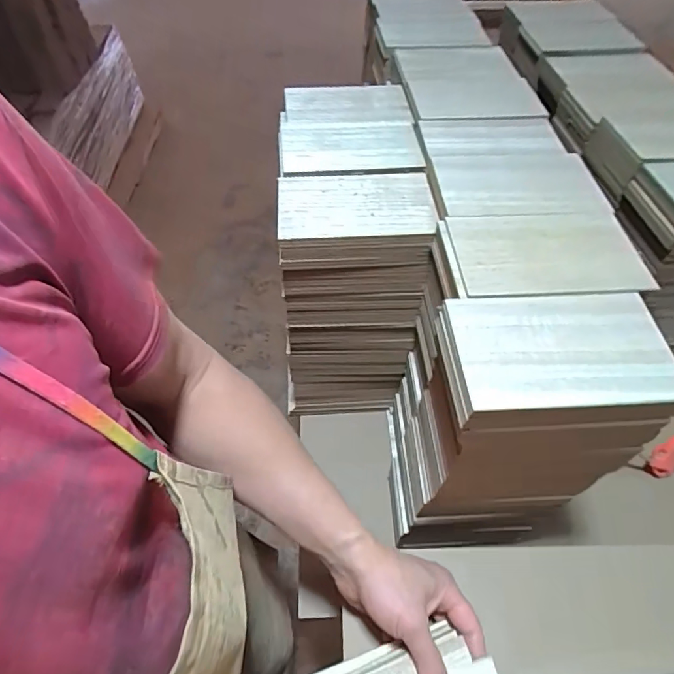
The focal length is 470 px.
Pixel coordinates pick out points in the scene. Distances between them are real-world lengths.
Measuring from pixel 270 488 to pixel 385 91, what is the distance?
535mm

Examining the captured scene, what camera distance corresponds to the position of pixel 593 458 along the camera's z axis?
41.6cm

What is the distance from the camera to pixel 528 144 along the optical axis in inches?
21.39

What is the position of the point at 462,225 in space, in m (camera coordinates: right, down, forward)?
(0.115, -0.102, 0.430)

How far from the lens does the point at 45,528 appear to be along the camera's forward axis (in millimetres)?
183

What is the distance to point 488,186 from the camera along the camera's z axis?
470 mm

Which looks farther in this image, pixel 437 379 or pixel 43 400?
pixel 437 379

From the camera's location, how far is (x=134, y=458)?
24.1 cm

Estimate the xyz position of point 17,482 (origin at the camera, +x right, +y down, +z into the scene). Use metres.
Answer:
(-0.118, 0.054, 0.173)

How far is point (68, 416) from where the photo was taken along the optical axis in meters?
0.201

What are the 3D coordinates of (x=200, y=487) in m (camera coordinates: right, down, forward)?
(-0.092, 0.101, 0.316)

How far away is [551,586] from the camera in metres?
0.501

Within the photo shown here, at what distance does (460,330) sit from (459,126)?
332 millimetres

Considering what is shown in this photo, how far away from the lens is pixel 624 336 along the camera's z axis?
1.175 ft

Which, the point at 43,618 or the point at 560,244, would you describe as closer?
the point at 43,618

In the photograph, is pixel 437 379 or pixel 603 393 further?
pixel 437 379

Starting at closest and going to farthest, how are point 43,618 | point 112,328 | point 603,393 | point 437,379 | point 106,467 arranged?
point 43,618
point 106,467
point 112,328
point 603,393
point 437,379

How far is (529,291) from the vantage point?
38.1 cm

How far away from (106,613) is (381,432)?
577mm

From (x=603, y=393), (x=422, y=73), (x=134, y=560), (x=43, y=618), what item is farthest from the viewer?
(x=422, y=73)

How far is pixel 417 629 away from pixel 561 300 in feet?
0.978

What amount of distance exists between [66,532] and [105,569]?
0.037 meters

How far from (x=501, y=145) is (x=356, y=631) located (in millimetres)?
545
